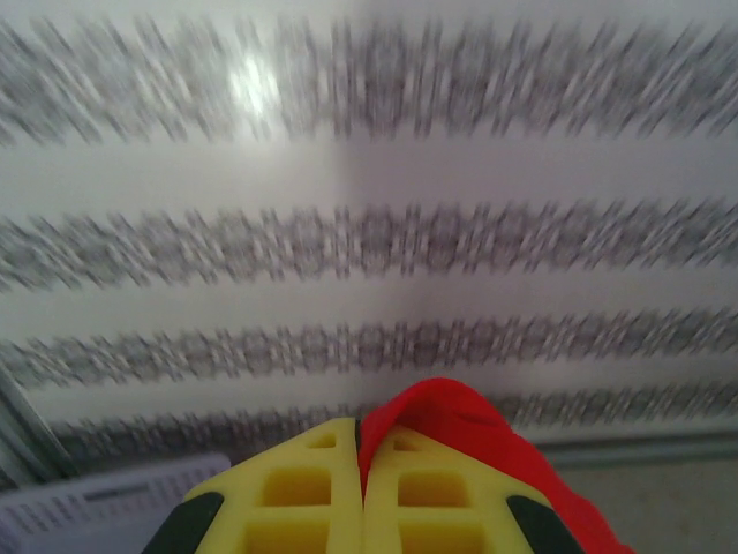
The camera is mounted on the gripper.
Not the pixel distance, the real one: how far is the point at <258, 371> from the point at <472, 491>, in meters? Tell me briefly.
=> About 0.447 m.
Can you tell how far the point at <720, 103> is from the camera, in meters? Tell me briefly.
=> Maybe 0.343 m.
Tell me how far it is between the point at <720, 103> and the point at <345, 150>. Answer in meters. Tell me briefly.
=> Close to 0.289 m.
